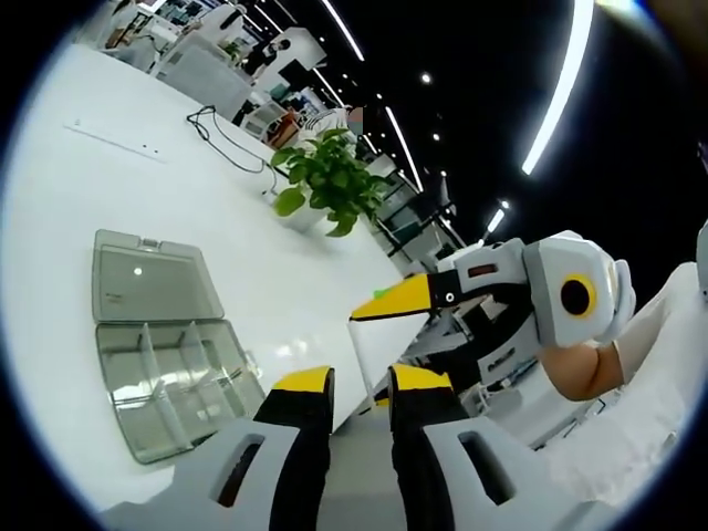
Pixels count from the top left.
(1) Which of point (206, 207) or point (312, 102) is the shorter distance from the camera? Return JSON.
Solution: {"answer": "point (206, 207)"}
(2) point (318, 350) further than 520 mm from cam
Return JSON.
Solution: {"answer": false}
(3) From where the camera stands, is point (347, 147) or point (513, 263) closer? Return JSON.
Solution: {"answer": "point (513, 263)"}
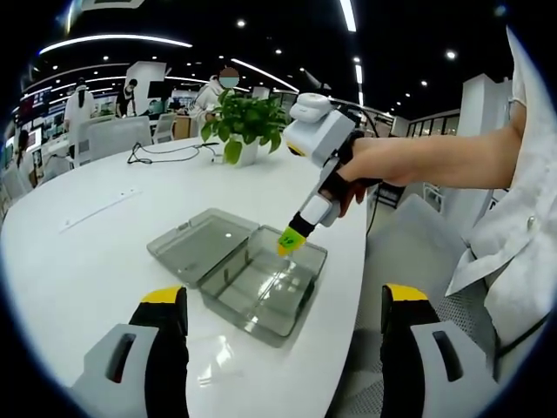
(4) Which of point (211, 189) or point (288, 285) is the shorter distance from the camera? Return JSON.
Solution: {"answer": "point (288, 285)"}
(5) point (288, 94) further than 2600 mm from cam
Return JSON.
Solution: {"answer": true}
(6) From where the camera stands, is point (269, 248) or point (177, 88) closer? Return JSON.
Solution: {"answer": "point (269, 248)"}
